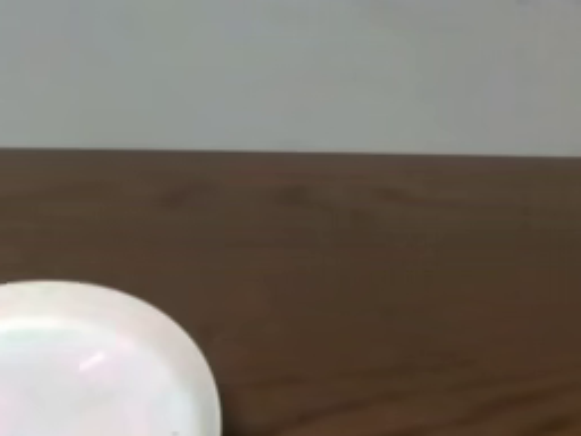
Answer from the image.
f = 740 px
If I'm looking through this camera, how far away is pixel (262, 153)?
0.600 m

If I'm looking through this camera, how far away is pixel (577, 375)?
0.389 m

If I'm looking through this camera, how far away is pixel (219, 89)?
0.571 m

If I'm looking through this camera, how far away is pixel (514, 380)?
0.380 m

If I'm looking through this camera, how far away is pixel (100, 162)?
0.566 m

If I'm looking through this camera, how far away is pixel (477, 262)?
0.480 m

